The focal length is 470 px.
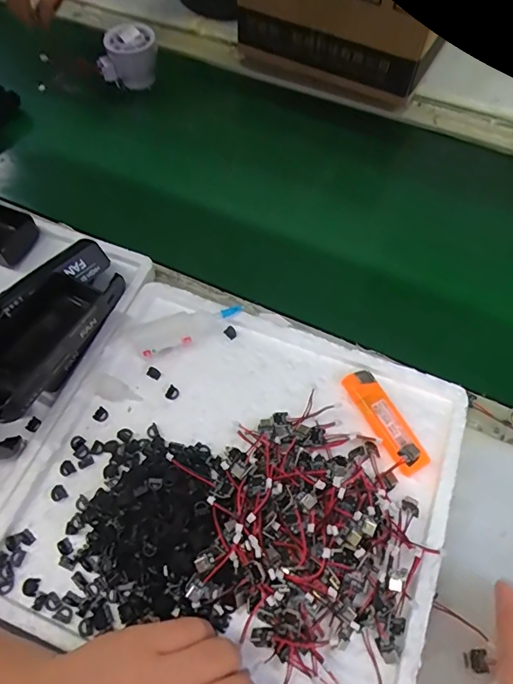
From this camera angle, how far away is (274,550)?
287mm

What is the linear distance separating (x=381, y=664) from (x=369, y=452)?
4.88 inches

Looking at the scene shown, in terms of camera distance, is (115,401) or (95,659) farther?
(115,401)

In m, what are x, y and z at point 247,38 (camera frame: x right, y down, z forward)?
(-0.011, -0.370, 0.568)

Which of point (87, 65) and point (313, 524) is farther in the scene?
point (87, 65)

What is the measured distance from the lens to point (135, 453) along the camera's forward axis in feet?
1.086

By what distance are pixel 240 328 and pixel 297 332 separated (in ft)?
0.152

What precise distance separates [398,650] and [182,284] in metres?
0.314

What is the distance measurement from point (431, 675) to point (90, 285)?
357 millimetres

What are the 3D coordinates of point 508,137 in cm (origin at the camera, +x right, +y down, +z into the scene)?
(28.7, -23.2, 53.2)

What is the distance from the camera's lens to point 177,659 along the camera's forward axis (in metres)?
0.232

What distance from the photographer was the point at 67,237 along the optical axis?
439 millimetres

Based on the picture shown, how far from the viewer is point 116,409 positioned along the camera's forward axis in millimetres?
346

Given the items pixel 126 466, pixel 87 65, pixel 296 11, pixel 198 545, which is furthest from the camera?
pixel 87 65

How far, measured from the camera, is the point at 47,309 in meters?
0.341

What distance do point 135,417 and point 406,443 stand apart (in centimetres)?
19.6

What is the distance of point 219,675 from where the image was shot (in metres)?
0.233

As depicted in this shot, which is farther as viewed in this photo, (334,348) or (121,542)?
(334,348)

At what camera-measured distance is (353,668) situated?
0.273 metres

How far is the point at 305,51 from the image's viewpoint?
53.5 centimetres

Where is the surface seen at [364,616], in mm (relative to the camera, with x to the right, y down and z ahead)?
(64, 164, 279)

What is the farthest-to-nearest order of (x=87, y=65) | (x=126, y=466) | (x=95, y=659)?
(x=87, y=65), (x=126, y=466), (x=95, y=659)

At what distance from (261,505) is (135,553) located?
85mm
